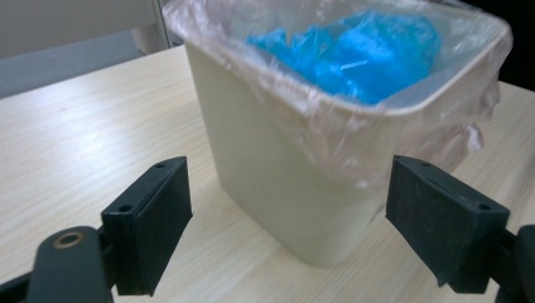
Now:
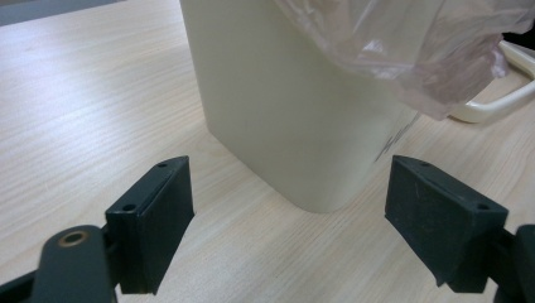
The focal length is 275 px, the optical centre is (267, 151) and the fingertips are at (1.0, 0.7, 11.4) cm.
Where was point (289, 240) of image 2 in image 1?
[295, 295]
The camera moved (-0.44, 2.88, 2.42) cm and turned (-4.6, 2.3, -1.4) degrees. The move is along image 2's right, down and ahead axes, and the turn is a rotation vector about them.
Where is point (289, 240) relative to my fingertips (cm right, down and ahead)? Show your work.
Match in image 1: (295, 295)
Lens distortion: small
Without the rotation = (295, 295) rotated by (4.6, -2.3, 1.4) degrees = (280, 268)
Parallax in y = 268 − 240 = 28 px
Pixels from centre = 268 − 151 = 117 px
Depth = (focal length × move down − pixels from centre × move ahead) ÷ parallax = (275 × 2.88 − 117 × 2.42) ÷ 28 = (792 − 283.14) ÷ 28 = 508.86 ÷ 28 = 18.2 cm
Right of the camera = (x − centre x) × depth ÷ focal length = (289 − 267) × 18.2 ÷ 275 = 1.5 cm
Down from the camera = (y − centre y) × depth ÷ focal length = (240 − 151) × 18.2 ÷ 275 = 5.9 cm
From the fingertips = (right, down, depth) − fingertips = (1.5, 5.9, 18.2) − (1.0, 0.7, 11.4) = (0.5, 5.2, 6.8) cm
Would the fingertips close on that exact spot? no
